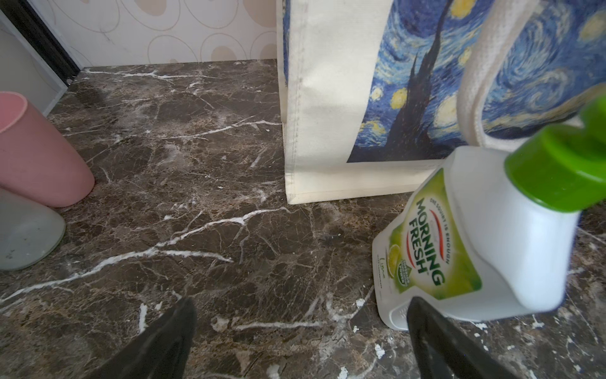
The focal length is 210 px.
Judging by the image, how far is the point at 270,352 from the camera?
191 mm

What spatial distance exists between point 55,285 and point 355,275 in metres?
0.309

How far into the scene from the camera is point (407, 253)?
16.5 centimetres

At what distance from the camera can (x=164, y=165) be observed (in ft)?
0.989

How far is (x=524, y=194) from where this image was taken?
87 mm

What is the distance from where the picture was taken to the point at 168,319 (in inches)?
3.09

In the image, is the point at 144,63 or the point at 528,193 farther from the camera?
the point at 144,63

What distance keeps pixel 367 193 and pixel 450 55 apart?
160 mm

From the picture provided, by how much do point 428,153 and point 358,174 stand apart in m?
0.076

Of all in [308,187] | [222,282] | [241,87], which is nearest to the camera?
[222,282]

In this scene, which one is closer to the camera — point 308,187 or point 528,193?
point 528,193

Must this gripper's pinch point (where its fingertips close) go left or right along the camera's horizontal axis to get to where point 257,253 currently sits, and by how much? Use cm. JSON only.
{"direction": "left", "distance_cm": 4.9}

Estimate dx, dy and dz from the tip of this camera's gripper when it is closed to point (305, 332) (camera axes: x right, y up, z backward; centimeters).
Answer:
(0.5, -7.6, -10.5)

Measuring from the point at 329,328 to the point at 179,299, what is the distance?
150mm

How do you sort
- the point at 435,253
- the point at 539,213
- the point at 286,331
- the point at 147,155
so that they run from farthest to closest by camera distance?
the point at 147,155 → the point at 286,331 → the point at 435,253 → the point at 539,213

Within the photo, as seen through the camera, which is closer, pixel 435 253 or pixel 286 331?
pixel 435 253

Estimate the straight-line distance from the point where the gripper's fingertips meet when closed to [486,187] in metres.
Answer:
0.103

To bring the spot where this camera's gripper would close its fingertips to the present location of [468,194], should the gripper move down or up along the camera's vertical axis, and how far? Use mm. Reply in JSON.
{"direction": "up", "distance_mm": 48}

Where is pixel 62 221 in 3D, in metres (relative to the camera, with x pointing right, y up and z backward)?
(-0.276, -0.035, -0.246)

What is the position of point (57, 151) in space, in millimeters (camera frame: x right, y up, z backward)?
(-260, 37, -227)

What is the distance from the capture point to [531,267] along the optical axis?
8.7 cm

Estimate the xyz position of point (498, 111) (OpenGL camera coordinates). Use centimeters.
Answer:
(17.5, 6.5, -18.8)

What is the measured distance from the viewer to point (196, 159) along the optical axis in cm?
30.8

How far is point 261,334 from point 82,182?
10.85 inches

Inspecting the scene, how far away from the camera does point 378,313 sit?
0.211 m

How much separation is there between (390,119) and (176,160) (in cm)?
28.6

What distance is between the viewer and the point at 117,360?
2.44 inches
